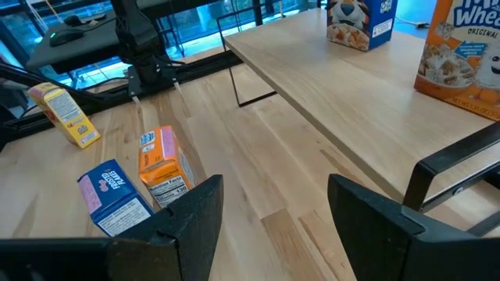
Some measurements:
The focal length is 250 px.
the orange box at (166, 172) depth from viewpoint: 26 cm
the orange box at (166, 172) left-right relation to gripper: left
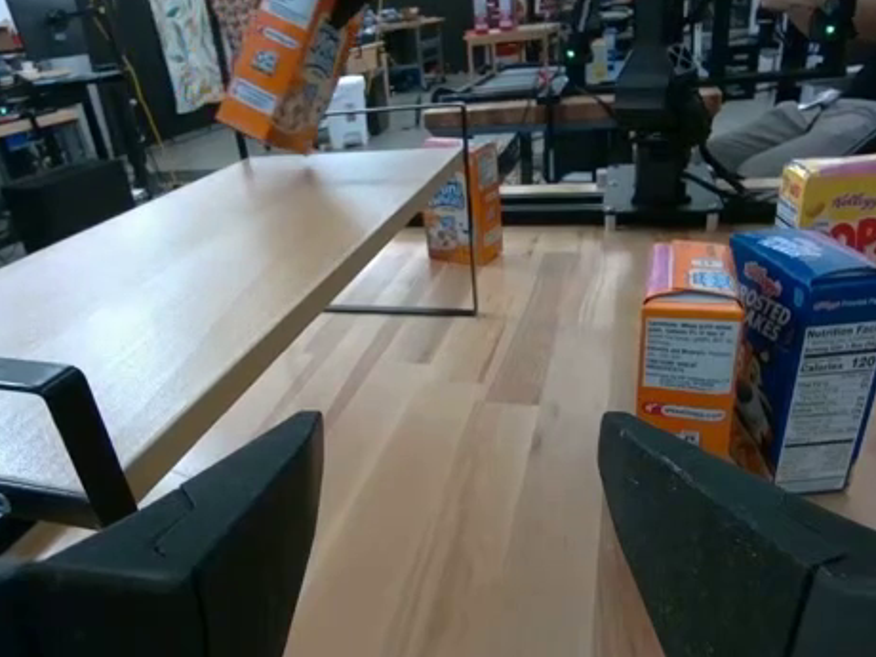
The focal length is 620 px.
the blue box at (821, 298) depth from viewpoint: 26 cm
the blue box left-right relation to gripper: right
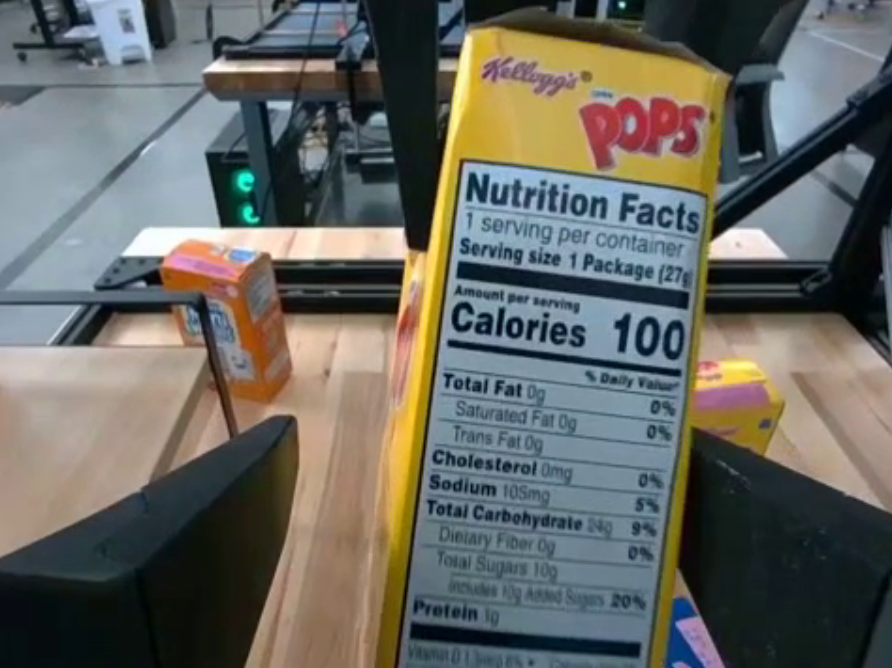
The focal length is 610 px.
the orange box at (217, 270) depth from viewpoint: 44 cm
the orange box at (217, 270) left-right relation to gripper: left
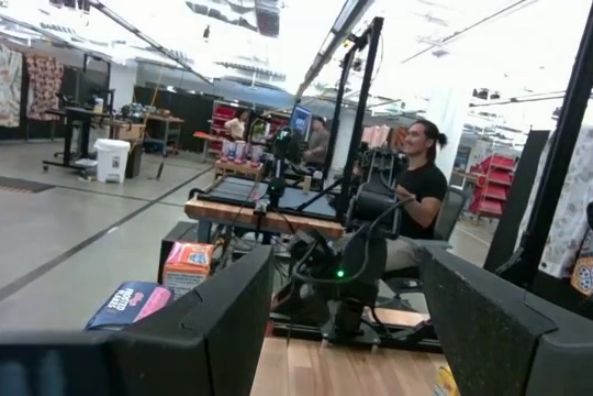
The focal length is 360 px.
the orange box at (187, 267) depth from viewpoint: 33 cm
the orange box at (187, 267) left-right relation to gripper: left
